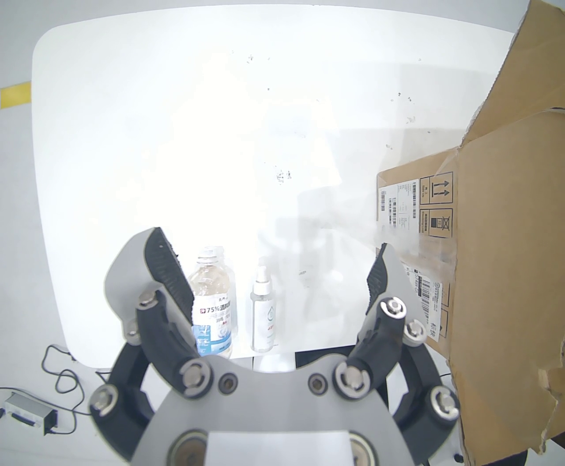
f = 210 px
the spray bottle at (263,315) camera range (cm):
33.3
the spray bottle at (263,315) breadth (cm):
3.7
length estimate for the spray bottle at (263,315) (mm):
153
